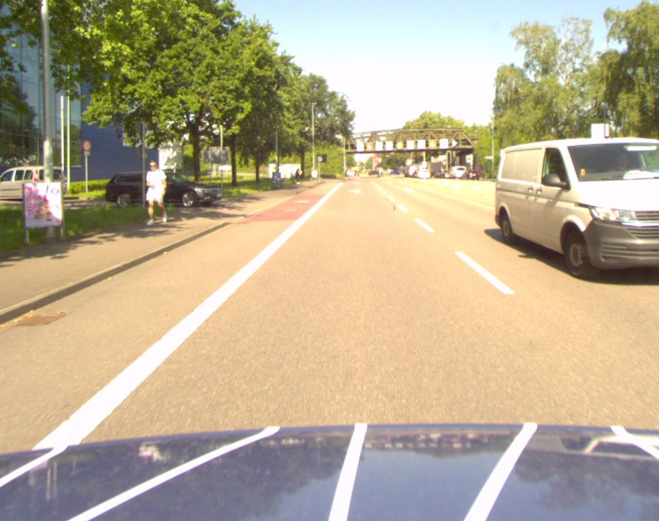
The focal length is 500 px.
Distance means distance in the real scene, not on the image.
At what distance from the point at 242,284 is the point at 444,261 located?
3475 mm

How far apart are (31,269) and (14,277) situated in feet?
1.98

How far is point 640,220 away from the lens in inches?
273

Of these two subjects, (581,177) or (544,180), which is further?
(581,177)

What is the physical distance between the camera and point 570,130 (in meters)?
52.6

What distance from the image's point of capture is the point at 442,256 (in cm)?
936

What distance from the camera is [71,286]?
769cm

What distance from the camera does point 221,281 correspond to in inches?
320

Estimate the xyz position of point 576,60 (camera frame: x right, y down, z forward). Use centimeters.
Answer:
(2891, -2306, 5373)

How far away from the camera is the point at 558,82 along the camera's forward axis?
47136 millimetres

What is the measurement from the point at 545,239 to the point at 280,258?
4931mm

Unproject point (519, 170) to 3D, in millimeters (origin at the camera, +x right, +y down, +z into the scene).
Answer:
(3515, -1642, 8873)

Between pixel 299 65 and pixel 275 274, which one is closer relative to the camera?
pixel 275 274

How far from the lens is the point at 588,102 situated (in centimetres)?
4644

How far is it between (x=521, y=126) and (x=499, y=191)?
45.7 m

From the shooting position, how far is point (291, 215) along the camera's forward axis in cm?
1855

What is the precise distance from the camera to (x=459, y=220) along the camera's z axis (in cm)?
1512

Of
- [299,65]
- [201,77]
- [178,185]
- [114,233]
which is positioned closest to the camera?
[114,233]

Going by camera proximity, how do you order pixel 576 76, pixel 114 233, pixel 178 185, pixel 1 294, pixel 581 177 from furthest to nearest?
pixel 576 76
pixel 178 185
pixel 114 233
pixel 581 177
pixel 1 294

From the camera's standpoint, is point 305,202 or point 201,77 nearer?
point 305,202

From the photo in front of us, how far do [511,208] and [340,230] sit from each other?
564 centimetres

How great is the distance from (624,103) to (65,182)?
3449cm

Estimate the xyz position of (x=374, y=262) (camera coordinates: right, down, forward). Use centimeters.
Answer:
(83, 1, 902)
